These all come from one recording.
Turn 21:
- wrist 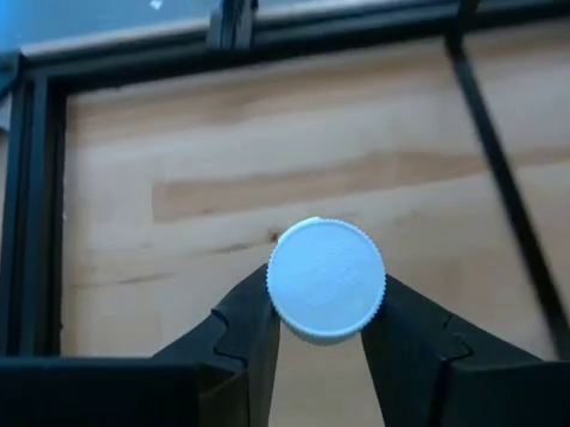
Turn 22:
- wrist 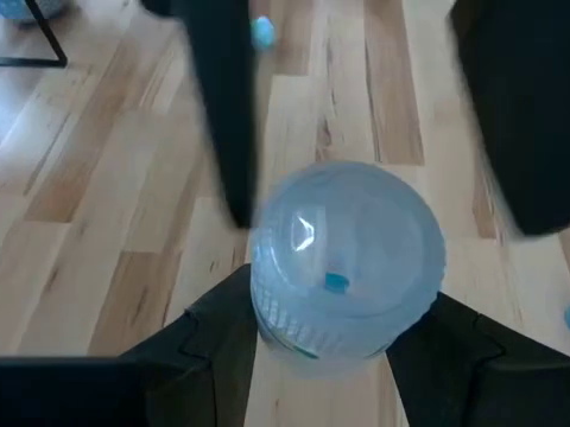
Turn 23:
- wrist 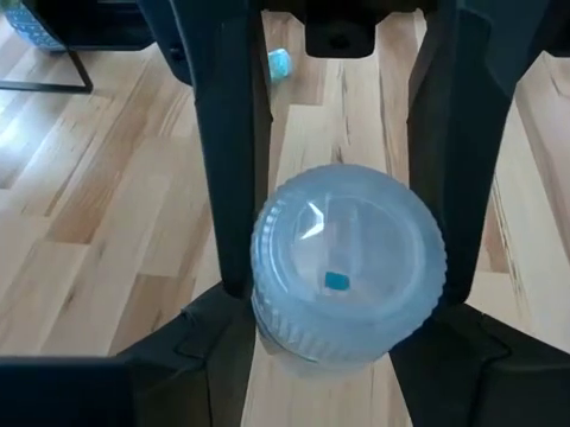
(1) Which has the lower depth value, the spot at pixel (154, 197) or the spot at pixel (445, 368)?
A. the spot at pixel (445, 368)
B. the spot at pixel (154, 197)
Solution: A
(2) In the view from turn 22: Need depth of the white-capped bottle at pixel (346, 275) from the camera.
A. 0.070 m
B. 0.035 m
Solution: A
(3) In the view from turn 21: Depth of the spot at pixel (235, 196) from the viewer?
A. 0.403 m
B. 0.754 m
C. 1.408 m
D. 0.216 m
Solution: D
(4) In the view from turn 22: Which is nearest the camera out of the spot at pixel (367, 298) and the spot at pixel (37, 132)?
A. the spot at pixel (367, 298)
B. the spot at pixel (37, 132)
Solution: A
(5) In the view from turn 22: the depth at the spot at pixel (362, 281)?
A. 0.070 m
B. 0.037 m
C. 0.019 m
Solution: A
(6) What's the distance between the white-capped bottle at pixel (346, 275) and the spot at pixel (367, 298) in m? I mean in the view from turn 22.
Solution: 0.006 m
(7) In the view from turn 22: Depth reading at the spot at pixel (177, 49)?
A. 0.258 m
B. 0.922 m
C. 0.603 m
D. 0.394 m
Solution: D
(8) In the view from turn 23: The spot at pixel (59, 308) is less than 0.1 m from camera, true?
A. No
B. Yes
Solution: A
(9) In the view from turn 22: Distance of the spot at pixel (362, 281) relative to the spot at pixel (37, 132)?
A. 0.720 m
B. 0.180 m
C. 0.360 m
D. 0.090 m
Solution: C
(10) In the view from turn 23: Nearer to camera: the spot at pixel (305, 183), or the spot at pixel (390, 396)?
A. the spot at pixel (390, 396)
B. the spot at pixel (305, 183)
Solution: B
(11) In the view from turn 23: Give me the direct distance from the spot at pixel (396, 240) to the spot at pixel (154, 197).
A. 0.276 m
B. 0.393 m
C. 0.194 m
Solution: A
